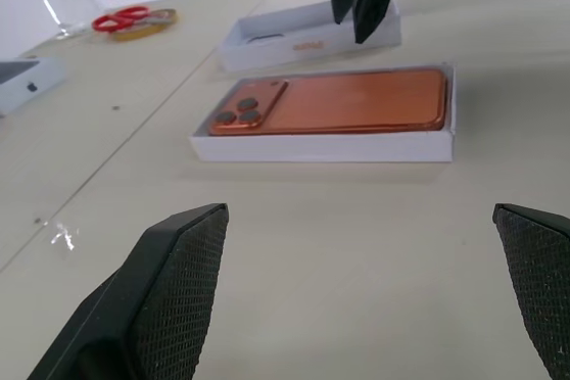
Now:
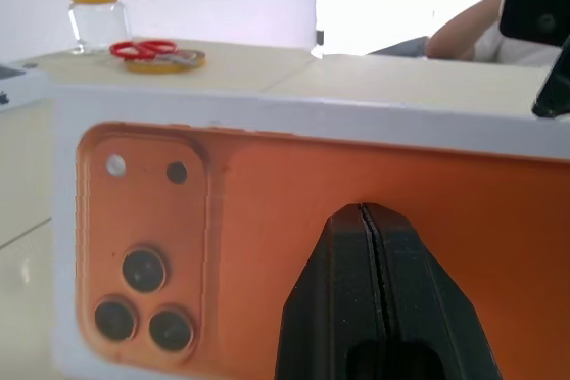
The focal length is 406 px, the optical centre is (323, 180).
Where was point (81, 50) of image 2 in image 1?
[65, 34]
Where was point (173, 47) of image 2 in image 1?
[145, 11]
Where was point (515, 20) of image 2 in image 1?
out of view
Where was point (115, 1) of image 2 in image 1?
out of view
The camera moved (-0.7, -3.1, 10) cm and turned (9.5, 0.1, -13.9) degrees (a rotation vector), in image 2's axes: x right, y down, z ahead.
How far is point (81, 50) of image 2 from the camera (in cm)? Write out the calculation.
In image 1: (65, 34)
Lens distortion: small
With the camera's turn undone = (65, 34) rotated by (-9.5, -0.1, 13.9) degrees = (111, 52)
Parallax in x = 111 - 81 = 30 px
Pixels from centre = 111 - 323 = -212 px
Depth = (focal length * move right - pixels from centre * move ahead) / parallax = (406 * (-0.7) - (-212) * 10) / 30 = (-284.2 - (-2120)) / 30 = 1835.8 / 30 = 61.2 cm
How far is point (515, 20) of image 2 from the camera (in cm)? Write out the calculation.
In image 1: out of view, so can't triangulate
Depth: about 18.6 cm
